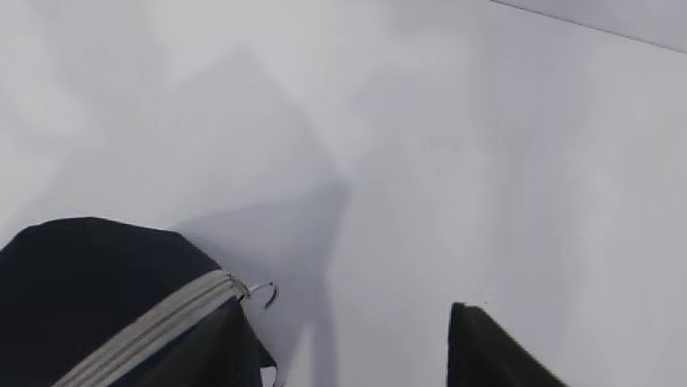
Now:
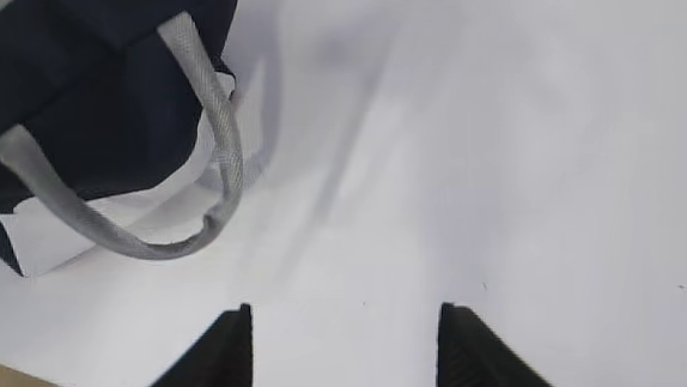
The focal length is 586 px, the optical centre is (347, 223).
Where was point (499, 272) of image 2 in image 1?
out of view
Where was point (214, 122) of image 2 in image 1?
out of view
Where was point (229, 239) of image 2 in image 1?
out of view
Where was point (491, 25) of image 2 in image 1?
[617, 274]
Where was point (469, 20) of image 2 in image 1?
[586, 266]
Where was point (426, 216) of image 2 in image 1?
out of view
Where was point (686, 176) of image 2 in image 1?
out of view
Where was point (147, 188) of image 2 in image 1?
out of view
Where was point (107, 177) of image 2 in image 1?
out of view
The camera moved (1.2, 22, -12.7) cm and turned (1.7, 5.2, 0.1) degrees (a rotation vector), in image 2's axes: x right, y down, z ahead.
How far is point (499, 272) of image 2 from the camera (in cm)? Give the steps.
Same point in image 1: out of view, so can't triangulate
Depth ~ 46.3 cm
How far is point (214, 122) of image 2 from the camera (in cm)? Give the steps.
Same point in image 1: out of view, so can't triangulate
Depth ~ 35.6 cm
